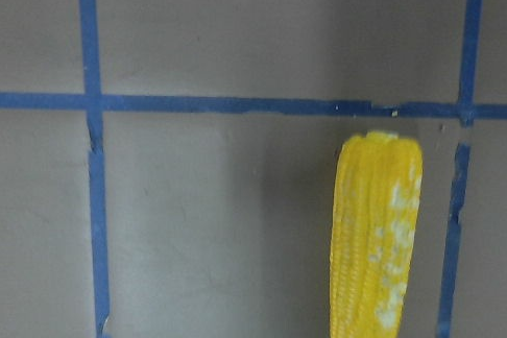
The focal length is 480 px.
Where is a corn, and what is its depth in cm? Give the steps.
Position in the image: (378, 175)
Edge pixels: (331, 267), (407, 275)
Size in the image = sqrt((407 - 331)^2 + (275 - 267)^2) = 76 px
True size ≈ 4.6 cm
Distance = focal length * true size / size in the image = 480 * 4.6 / 76 = 29.1 cm
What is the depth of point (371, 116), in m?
0.314
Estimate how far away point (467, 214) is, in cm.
33.3
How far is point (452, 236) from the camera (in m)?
0.336
